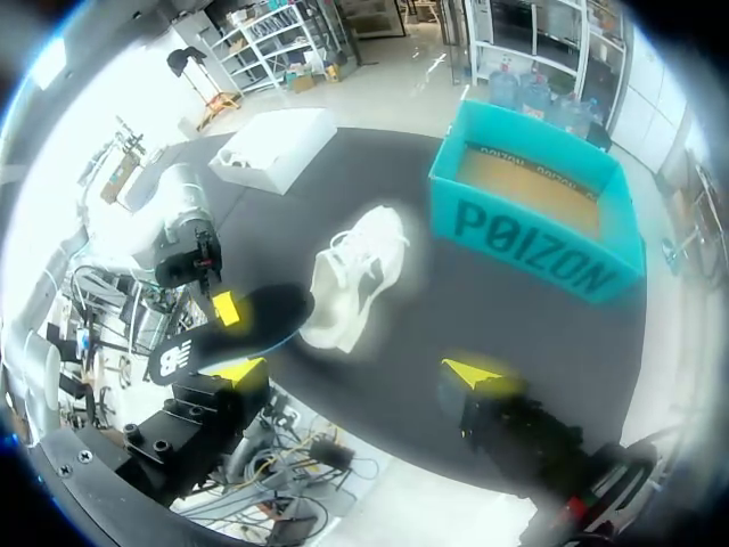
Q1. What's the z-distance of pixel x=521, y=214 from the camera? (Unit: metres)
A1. 0.271m

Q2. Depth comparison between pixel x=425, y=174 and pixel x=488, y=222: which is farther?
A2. pixel x=425, y=174

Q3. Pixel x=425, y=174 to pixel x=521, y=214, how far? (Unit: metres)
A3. 0.295m

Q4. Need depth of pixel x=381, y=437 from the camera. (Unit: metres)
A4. 0.345m

